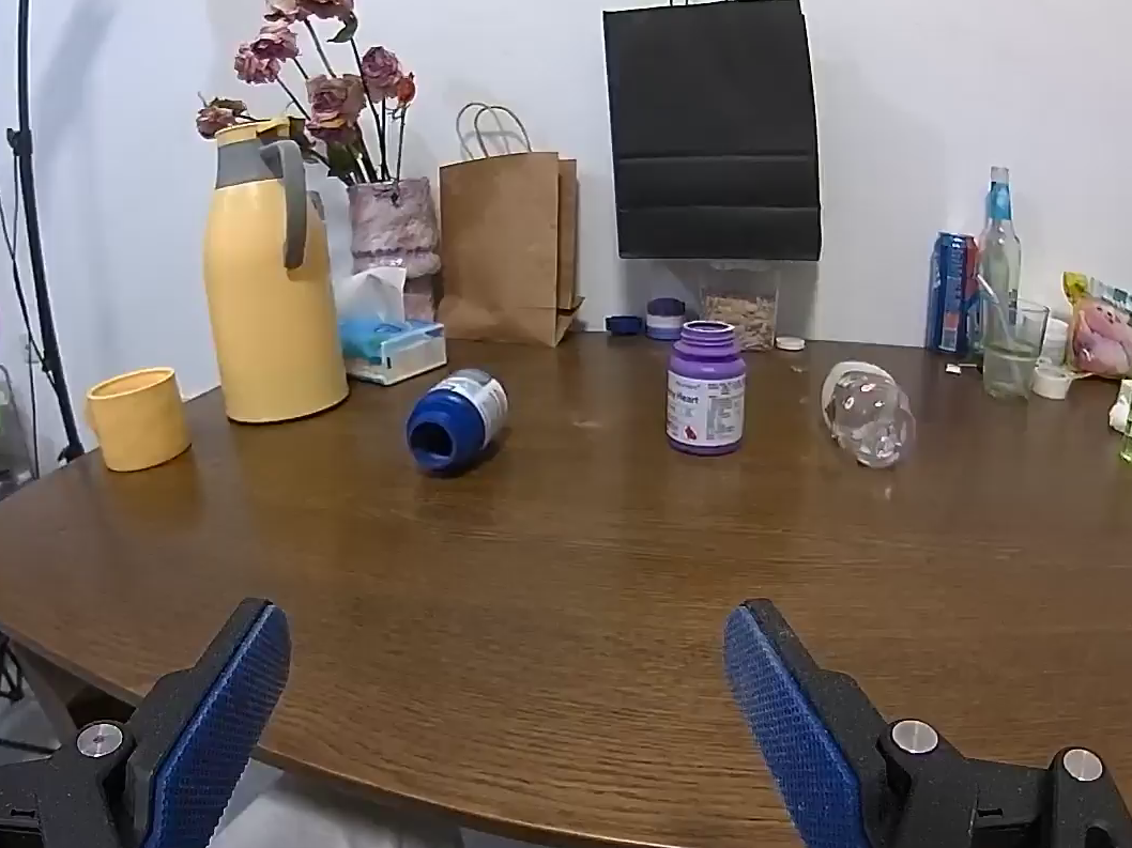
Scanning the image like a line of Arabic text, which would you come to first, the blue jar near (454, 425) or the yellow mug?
The blue jar.
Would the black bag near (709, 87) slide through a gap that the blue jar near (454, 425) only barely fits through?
No.
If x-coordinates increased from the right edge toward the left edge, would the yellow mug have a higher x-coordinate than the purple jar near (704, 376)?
Yes.
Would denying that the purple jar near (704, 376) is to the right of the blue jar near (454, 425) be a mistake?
Yes.
